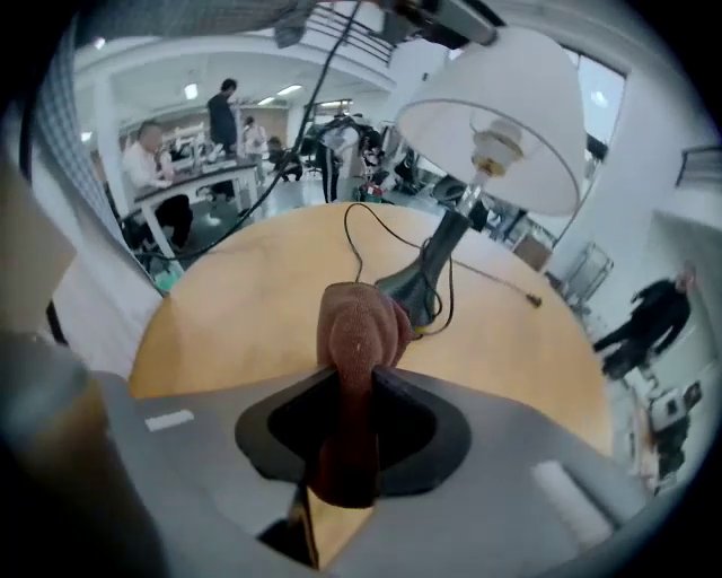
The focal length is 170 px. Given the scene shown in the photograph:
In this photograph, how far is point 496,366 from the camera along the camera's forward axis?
0.582ft

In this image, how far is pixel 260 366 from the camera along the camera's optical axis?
149 mm

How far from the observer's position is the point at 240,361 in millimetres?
148

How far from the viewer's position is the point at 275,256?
268 millimetres

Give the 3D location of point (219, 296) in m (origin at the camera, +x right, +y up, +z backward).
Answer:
(-0.191, -0.017, -0.196)

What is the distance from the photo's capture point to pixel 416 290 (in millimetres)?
184

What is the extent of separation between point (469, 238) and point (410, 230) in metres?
0.207

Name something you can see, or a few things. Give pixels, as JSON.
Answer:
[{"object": "brown cloth", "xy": [355, 326]}, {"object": "lamp", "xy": [451, 238]}]

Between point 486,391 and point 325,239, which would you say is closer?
point 486,391

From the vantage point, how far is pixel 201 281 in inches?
8.06

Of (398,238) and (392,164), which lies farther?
(392,164)

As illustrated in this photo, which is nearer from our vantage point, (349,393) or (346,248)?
(349,393)

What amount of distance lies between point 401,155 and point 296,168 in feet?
7.510

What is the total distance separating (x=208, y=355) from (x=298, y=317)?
0.114 m

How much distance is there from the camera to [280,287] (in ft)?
0.737

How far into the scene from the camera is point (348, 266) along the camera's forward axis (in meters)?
0.276

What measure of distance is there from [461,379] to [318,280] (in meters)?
0.228

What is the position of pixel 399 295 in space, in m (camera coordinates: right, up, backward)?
(0.047, -0.013, -0.189)
